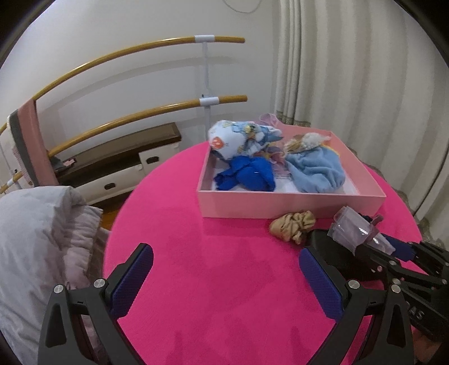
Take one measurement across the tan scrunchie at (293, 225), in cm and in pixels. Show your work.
Physical size ≈ 4.3 cm
Edge pixels: (280, 239), (301, 212)
Apparent size = √((301 − 280)² + (239 − 212)²) = 34 px
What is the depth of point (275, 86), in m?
1.530
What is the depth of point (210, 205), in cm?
24.1
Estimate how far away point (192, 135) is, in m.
1.537
